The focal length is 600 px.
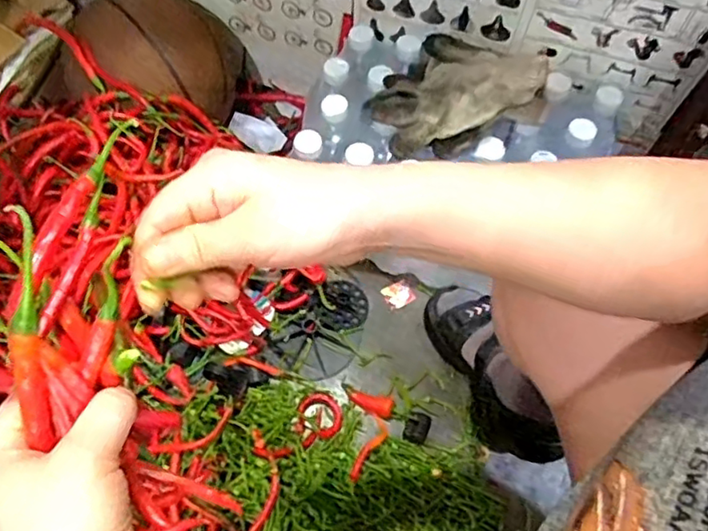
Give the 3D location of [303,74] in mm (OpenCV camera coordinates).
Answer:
(-78, -296, 936)

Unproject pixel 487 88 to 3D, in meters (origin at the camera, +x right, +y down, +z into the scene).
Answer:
(0.143, -0.190, 0.661)

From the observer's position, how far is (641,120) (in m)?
0.799

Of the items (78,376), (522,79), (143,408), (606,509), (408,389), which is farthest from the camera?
(408,389)

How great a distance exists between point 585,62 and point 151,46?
534mm

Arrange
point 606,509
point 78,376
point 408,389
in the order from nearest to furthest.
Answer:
point 606,509, point 78,376, point 408,389

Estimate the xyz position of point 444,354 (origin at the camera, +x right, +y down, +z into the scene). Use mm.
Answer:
(118, 118, 799)

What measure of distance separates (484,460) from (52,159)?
66.3 centimetres

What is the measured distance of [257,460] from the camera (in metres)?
0.717

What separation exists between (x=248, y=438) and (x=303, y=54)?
553 millimetres

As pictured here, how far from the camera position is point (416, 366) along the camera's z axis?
814mm

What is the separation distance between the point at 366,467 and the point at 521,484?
0.194 metres

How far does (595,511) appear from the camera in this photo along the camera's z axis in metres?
0.245

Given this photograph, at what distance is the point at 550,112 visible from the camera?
0.748 m

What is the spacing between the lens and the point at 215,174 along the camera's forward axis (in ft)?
0.868

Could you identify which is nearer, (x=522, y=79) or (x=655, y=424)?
(x=655, y=424)

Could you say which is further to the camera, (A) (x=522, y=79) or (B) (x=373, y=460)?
(B) (x=373, y=460)

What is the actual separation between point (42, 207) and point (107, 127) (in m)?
0.149

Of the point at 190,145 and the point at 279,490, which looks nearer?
the point at 279,490

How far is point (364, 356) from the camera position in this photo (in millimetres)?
817

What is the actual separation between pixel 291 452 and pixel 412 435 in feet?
0.501

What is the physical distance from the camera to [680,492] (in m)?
0.221

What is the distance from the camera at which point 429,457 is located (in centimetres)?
75.0
